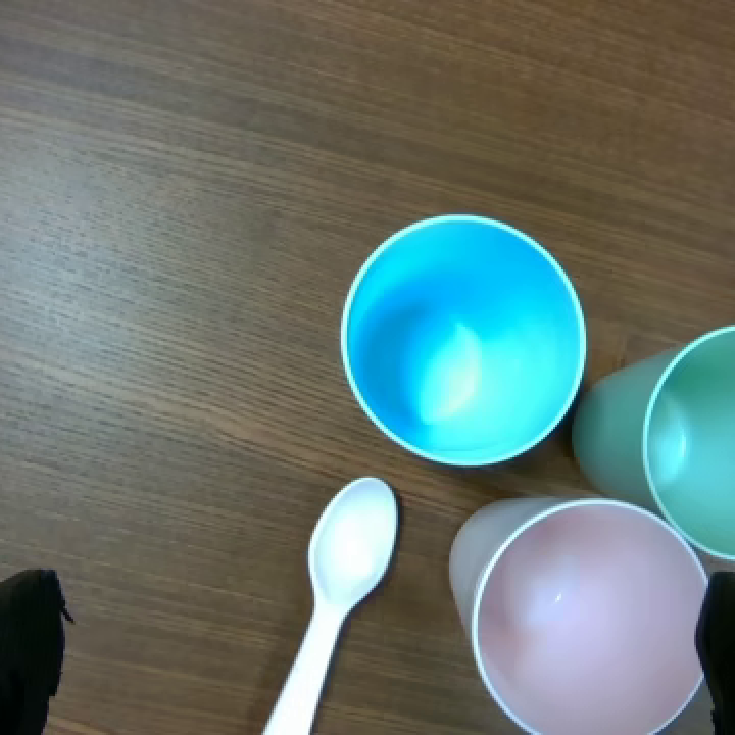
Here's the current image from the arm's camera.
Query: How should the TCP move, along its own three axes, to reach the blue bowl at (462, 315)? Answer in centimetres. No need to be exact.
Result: 3 centimetres to the right, then 3 centimetres down, then 19 centimetres forward
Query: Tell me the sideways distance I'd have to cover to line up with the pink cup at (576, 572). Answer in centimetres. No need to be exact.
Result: 7 centimetres to the right
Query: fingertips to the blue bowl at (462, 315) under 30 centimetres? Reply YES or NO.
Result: YES
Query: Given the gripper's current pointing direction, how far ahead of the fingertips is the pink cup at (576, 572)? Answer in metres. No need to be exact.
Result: 0.12 metres
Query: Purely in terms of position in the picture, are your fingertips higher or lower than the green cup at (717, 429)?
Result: Lower
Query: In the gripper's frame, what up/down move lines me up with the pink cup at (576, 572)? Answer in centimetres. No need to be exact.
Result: 11 centimetres down
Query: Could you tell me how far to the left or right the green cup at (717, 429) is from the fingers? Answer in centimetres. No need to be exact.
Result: 14 centimetres to the right
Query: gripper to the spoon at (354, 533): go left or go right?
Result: Left
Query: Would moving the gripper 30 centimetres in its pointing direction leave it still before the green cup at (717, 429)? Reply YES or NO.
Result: NO
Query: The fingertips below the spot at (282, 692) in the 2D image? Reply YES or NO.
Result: NO
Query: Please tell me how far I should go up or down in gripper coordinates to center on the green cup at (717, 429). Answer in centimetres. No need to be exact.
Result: 7 centimetres down
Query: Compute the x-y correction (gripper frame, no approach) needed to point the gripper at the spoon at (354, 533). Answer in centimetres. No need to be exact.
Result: 1 centimetre to the left, then 11 centimetres down
